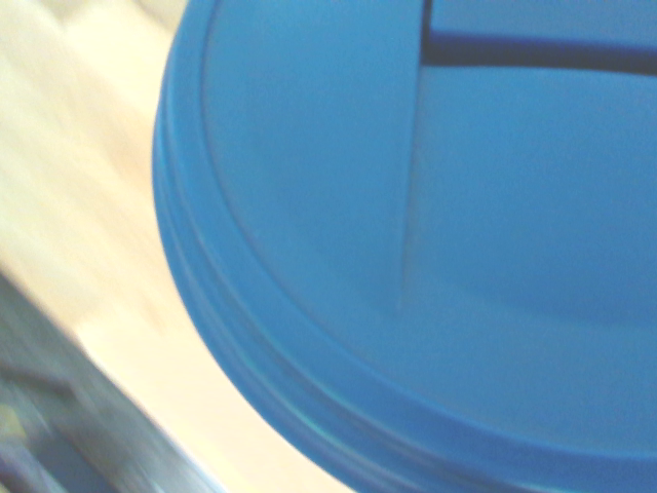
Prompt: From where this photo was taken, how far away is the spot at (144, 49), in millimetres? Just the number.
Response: 471

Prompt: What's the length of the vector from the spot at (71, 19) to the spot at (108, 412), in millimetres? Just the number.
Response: 995

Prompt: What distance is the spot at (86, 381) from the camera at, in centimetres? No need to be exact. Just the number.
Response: 130

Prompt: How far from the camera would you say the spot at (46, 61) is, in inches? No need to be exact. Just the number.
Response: 18

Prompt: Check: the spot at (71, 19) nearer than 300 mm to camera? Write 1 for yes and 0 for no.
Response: 0

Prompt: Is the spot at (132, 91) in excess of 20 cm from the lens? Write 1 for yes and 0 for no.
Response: 1

